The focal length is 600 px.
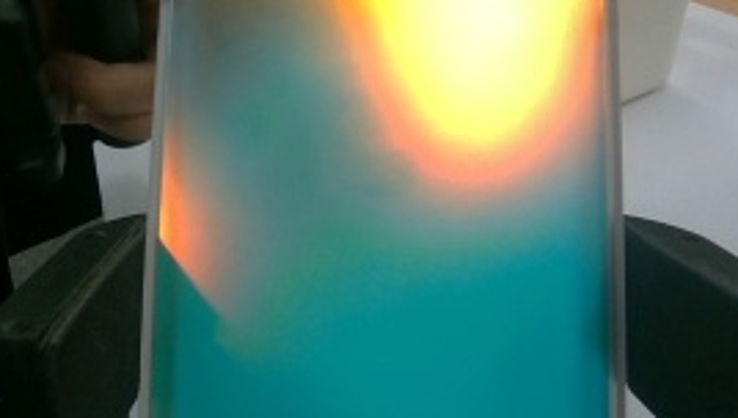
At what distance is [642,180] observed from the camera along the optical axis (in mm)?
365

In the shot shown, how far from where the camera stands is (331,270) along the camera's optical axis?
0.078m

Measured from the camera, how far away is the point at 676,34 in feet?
1.319

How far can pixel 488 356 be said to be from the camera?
0.255ft

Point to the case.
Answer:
[389,235]

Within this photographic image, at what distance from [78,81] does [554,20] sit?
0.170 m

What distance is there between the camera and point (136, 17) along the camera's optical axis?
8.18 inches

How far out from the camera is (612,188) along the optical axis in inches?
3.22

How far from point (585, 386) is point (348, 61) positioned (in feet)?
0.173

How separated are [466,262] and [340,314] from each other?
18mm

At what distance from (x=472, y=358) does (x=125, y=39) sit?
17.8cm

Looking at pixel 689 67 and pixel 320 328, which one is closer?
pixel 320 328

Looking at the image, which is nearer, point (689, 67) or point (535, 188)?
point (535, 188)

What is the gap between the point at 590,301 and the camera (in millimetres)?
79

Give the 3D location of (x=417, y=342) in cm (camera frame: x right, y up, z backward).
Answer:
(0.6, -1.7, -7.7)

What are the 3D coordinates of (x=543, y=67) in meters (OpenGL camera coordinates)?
(0.023, 0.019, -0.082)

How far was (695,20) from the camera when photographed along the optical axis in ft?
1.620
